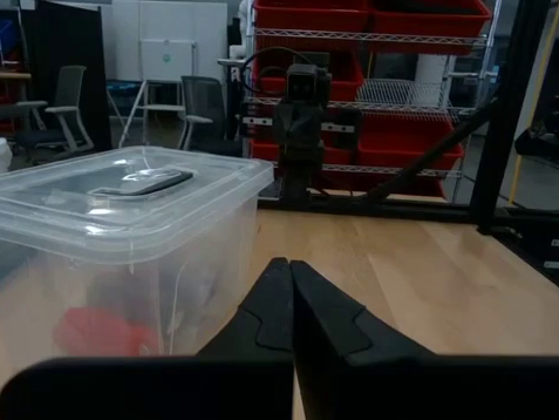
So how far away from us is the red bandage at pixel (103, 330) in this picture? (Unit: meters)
Roughly 0.268 m.
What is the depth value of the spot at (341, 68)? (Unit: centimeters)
The camera is 201.2 cm from the spot at (341, 68).
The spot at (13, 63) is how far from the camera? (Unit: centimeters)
The depth is 400.4 cm.
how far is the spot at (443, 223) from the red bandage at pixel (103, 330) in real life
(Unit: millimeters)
Estimated: 660 mm.
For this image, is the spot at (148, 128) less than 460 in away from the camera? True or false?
true
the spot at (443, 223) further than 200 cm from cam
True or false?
false
